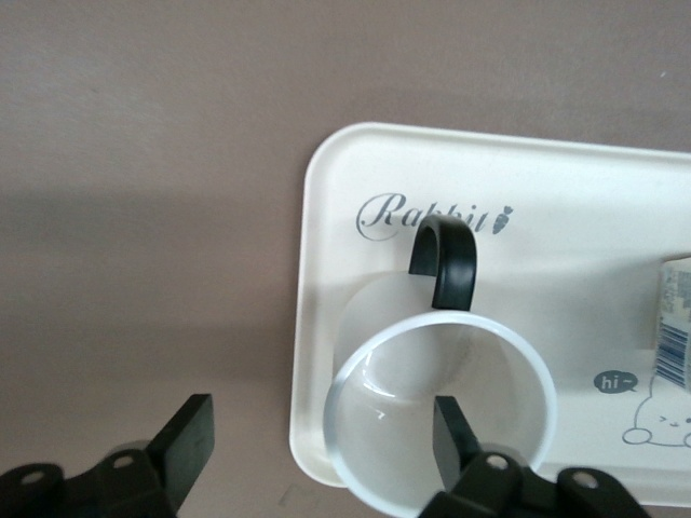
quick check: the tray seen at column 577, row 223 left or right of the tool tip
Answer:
right
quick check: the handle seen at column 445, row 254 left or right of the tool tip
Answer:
right
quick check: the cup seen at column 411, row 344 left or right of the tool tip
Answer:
right
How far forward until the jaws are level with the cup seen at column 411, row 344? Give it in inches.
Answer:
approx. 3.4 in
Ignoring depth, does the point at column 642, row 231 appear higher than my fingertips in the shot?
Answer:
yes
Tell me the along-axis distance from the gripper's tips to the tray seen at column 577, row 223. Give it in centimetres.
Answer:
approx. 8.0 cm
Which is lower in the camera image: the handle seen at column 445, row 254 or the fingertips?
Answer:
the fingertips
